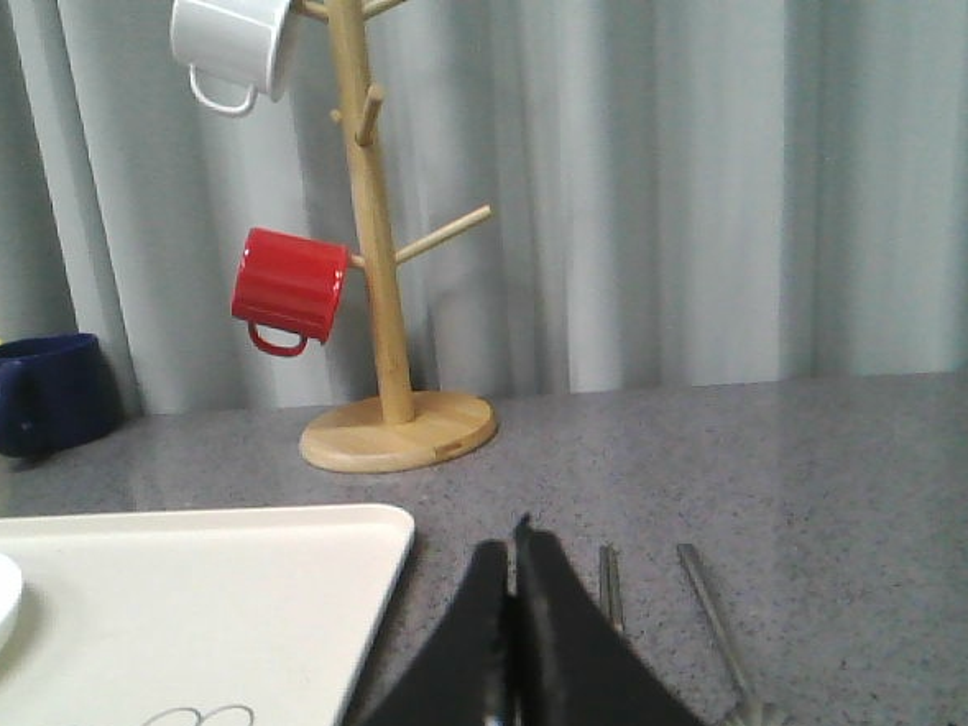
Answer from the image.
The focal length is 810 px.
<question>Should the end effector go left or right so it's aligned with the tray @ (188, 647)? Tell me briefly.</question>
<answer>From what I can see, left.</answer>
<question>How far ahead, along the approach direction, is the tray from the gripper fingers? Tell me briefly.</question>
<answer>20.7 centimeters along the approach axis.</answer>
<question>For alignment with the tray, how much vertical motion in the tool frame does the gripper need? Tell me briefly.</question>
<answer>Nudge it 17.7 centimeters down.</answer>
